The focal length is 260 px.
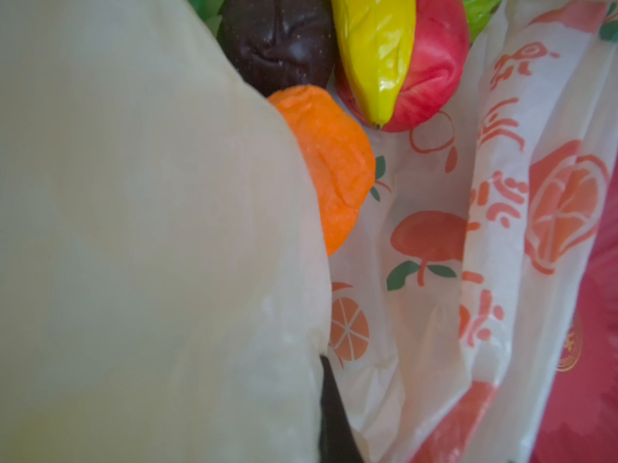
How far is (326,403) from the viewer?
0.071m

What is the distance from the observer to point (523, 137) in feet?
0.333

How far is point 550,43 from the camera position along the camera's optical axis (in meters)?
0.113

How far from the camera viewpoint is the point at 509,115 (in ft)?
0.340

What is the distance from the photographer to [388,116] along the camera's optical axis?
0.144 meters

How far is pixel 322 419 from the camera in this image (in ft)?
0.221

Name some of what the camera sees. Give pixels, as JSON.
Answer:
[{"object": "plastic bag", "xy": [417, 364]}]

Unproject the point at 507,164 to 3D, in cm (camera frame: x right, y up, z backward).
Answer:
(7.6, 2.4, -9.9)

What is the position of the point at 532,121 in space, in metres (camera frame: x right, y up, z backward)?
(0.090, 0.041, -0.103)

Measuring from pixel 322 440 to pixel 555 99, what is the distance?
14.6cm

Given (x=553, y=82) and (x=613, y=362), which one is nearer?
(x=553, y=82)

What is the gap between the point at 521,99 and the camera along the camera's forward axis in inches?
4.13

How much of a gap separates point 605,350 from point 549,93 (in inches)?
7.80

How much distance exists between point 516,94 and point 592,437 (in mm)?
214

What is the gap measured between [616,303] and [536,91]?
20.3 centimetres

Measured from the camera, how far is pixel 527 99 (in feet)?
0.345
